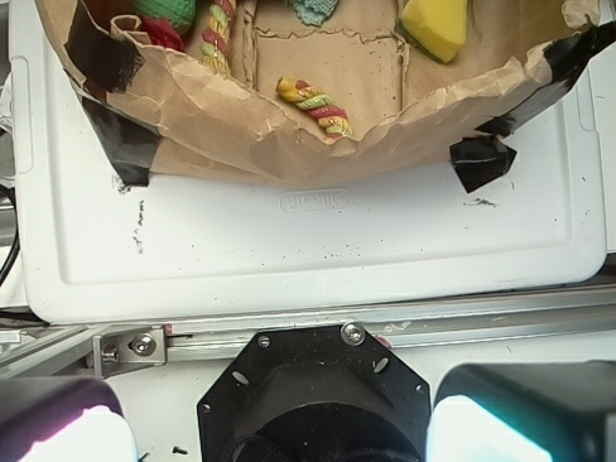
How much depth separates the spot at (206, 104) from the white plastic board at (312, 240), in mm? 136
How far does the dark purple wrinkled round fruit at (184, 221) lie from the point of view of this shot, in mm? not in view
How far is the spot at (95, 287) from where the picture was taken, in mm? 284
